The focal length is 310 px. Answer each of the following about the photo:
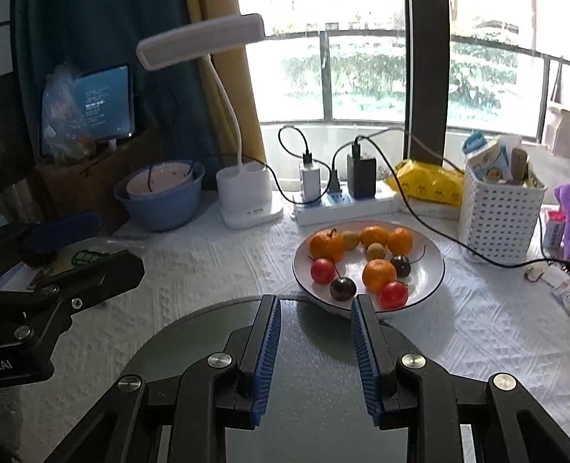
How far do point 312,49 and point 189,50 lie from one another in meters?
1.687

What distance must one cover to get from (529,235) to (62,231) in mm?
474

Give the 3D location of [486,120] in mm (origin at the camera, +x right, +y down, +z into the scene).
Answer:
(1397, -777, 1694)

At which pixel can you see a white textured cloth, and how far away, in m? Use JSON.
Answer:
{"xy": [200, 276], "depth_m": 0.397}

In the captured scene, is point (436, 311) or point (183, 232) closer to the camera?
point (436, 311)

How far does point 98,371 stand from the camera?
267 mm

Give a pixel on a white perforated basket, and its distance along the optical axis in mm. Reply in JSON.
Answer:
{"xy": [501, 215], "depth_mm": 300}

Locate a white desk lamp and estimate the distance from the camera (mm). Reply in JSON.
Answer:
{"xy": [239, 191], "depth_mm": 505}

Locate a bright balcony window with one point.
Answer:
[364, 47]

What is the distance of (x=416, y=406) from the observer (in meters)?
0.062

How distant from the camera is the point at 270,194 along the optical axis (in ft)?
1.768

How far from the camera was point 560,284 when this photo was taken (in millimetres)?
265

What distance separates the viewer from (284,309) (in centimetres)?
33.2

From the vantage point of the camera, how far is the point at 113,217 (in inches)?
19.87

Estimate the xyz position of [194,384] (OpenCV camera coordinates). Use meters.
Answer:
(-0.024, 0.040, 0.071)

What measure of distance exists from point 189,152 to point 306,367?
0.482 m

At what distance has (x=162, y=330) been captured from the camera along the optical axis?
0.316 meters

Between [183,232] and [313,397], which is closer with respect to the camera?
[313,397]

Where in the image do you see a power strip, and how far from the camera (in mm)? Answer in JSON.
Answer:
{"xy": [344, 204], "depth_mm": 473}

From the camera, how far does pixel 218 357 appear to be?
8.2 cm

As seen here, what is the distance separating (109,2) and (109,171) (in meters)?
0.375

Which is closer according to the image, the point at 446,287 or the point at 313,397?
the point at 313,397
